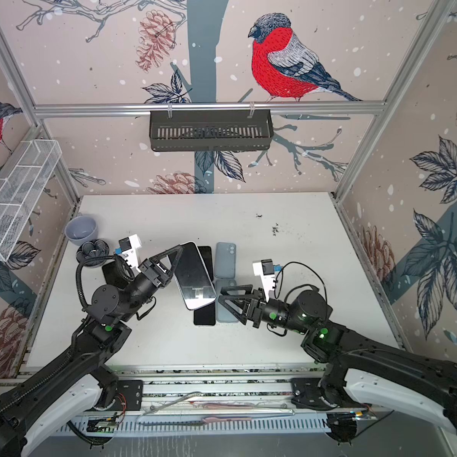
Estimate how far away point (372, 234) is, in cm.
105.3
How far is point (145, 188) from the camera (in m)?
1.272
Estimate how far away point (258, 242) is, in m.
1.090
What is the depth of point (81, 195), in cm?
127.8
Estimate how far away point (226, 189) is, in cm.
127.8
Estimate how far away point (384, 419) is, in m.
0.707
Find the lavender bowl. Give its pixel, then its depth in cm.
(79, 229), 108.3 cm
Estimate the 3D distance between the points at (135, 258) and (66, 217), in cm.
76.5
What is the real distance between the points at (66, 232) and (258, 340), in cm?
77.1
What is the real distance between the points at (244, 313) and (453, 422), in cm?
37.5
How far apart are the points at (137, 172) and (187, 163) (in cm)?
22.8
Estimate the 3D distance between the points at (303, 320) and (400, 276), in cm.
56.2
